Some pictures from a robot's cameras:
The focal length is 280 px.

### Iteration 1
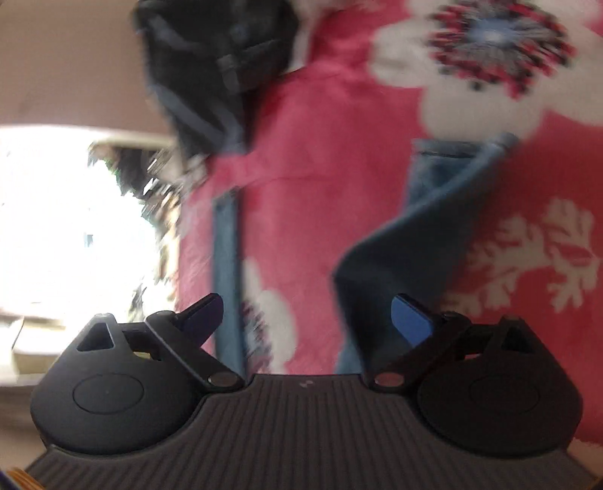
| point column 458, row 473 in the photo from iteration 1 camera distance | 32 mm |
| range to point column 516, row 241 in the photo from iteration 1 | 168 mm |

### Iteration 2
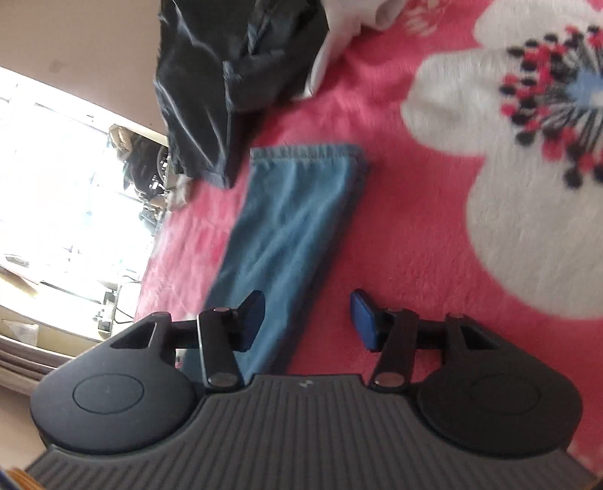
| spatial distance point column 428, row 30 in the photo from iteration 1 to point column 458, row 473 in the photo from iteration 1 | 343 mm |
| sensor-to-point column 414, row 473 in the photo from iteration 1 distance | 35 mm |

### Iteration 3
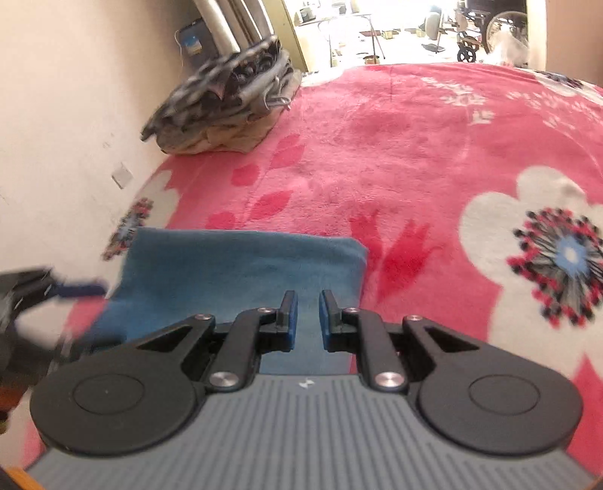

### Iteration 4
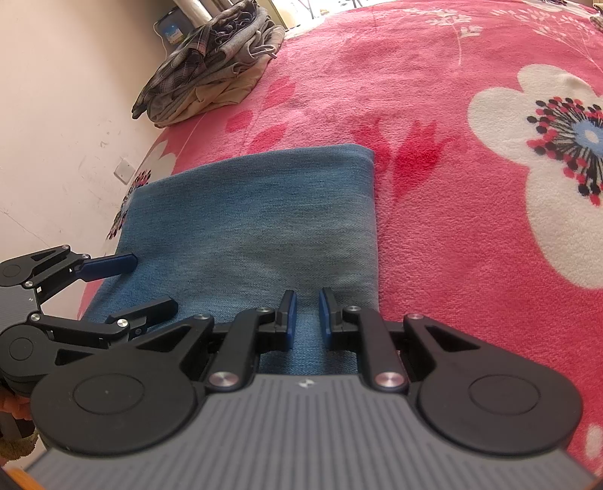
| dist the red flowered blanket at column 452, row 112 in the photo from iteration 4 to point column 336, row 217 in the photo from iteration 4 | 158 mm |
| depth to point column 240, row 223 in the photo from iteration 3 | 304 mm |
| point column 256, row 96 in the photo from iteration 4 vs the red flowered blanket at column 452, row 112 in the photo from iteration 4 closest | the red flowered blanket at column 452, row 112 in the photo from iteration 4 |
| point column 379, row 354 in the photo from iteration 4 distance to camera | 70 mm |
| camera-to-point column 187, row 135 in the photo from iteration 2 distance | 450 mm |
